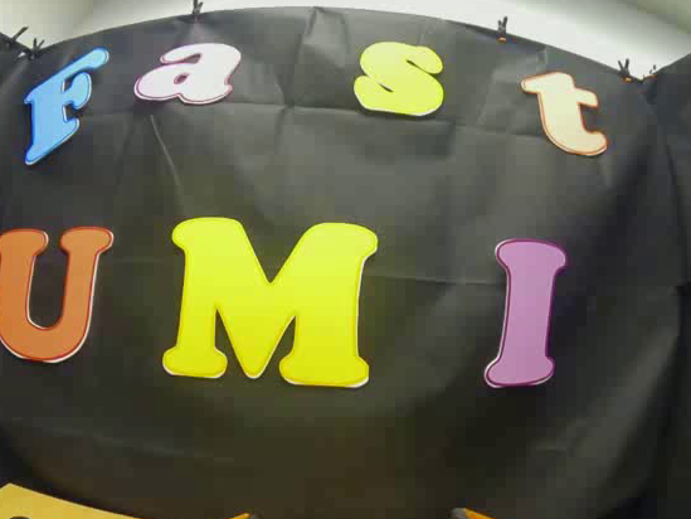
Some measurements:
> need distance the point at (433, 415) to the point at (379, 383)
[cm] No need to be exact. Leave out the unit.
13
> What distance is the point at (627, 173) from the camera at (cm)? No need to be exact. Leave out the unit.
81
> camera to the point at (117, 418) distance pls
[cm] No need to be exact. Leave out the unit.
63
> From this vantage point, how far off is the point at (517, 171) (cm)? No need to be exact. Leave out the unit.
81
